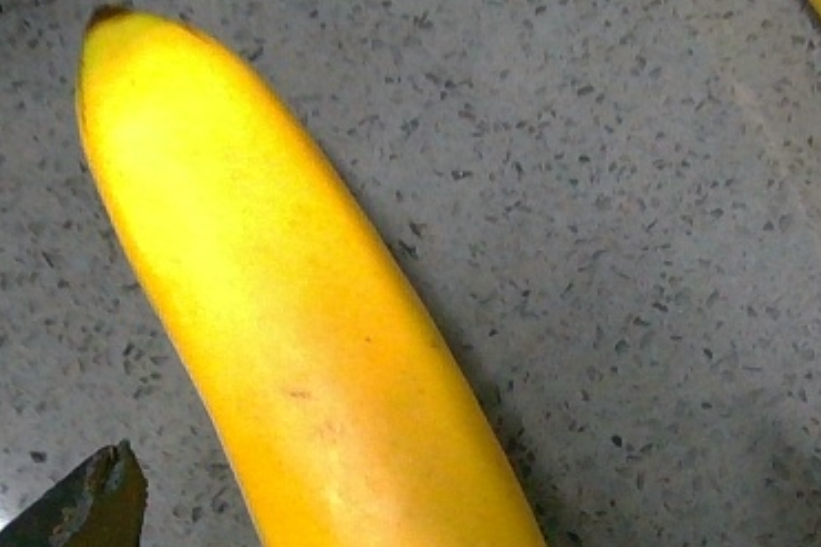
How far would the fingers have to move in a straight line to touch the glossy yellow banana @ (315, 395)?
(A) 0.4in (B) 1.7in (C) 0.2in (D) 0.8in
D

